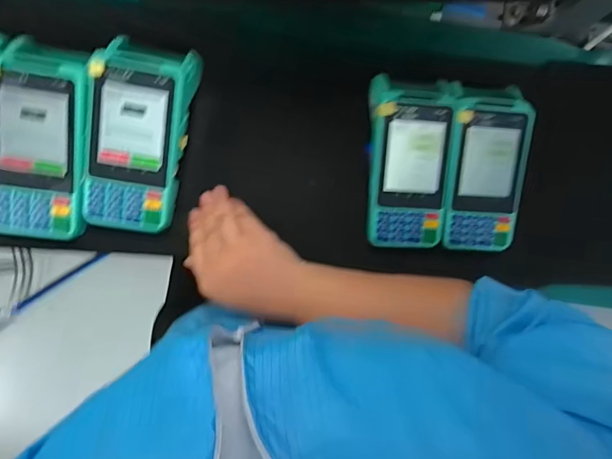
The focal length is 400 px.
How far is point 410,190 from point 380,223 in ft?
0.141

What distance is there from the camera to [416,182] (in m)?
0.372

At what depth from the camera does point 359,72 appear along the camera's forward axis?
471 millimetres

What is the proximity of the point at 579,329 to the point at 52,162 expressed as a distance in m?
0.457

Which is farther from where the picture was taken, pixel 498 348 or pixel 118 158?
pixel 118 158

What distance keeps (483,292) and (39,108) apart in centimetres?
40.4

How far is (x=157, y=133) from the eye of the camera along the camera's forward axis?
35.6 cm

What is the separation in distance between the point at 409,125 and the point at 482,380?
0.729 ft

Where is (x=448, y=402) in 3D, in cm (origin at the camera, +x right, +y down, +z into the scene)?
(8.5, 10.2, 23.5)

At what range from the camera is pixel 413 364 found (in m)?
0.259

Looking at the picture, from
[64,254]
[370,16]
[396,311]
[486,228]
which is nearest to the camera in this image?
[396,311]

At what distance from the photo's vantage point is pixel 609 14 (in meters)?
0.372

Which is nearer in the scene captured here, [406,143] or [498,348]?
[498,348]

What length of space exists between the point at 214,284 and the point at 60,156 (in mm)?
174

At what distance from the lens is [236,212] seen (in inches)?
14.44

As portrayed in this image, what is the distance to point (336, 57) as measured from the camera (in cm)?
47.3

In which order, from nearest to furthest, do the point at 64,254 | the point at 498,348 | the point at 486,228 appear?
the point at 498,348 < the point at 486,228 < the point at 64,254

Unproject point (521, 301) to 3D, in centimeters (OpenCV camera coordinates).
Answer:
(17.6, 5.9, 31.4)

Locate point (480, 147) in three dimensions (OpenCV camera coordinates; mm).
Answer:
(169, -79, 365)

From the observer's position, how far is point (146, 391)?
251 mm

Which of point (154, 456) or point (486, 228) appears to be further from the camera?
point (486, 228)

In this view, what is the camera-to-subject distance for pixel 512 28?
0.434m

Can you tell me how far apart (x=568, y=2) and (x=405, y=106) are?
212mm
